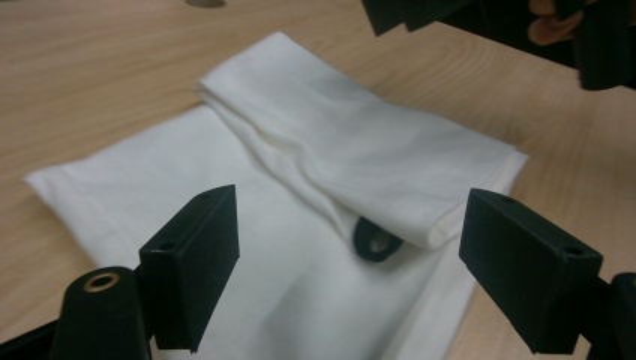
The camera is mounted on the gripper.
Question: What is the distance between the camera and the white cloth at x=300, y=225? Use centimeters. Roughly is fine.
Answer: 15 centimeters.

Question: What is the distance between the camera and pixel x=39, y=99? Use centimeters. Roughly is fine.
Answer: 22 centimeters.

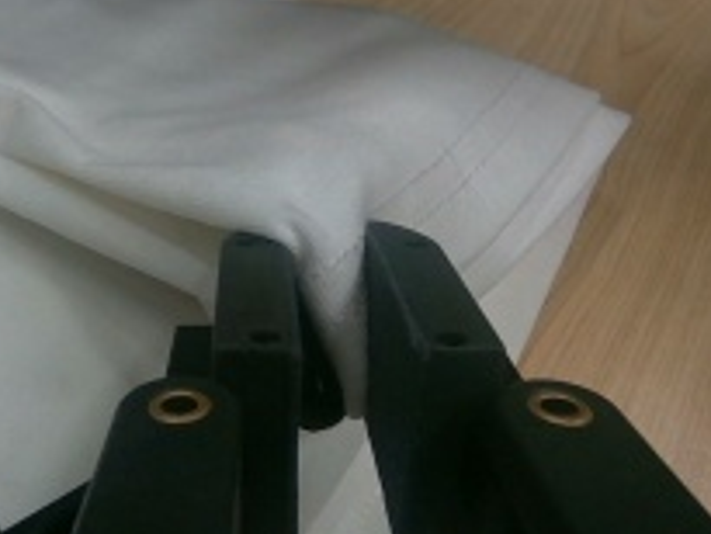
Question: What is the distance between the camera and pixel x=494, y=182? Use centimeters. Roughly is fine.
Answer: 15 centimeters.

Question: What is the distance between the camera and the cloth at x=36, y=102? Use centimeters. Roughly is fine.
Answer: 13 centimeters.

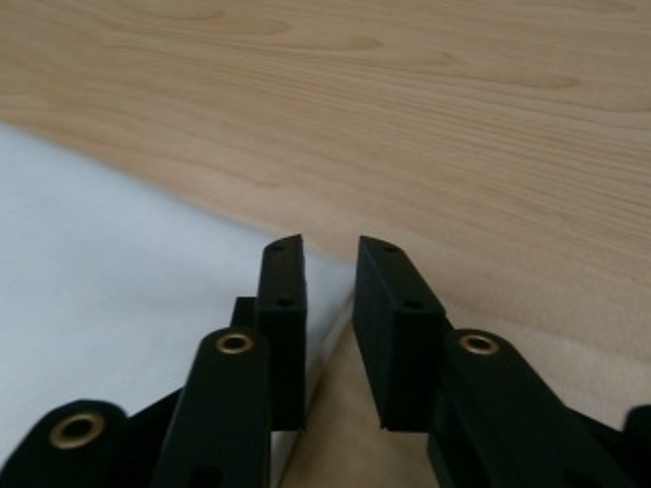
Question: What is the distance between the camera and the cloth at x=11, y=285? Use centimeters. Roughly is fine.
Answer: 14 centimeters.

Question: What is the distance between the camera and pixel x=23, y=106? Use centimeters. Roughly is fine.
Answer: 21 centimeters.

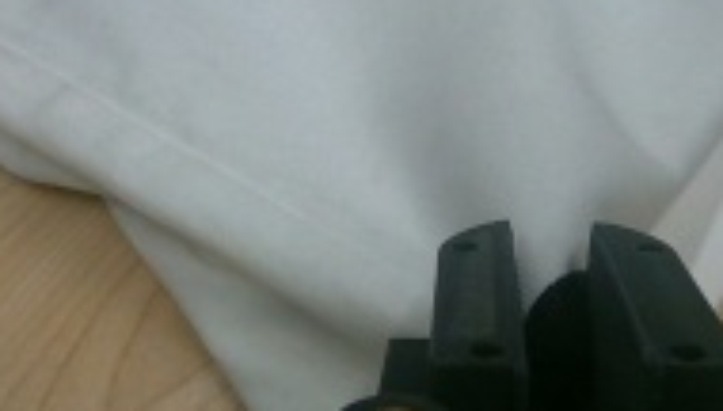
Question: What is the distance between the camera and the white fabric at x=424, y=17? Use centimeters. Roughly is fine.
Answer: 17 centimeters.

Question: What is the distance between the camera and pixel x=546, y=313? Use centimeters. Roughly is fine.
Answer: 10 centimeters.

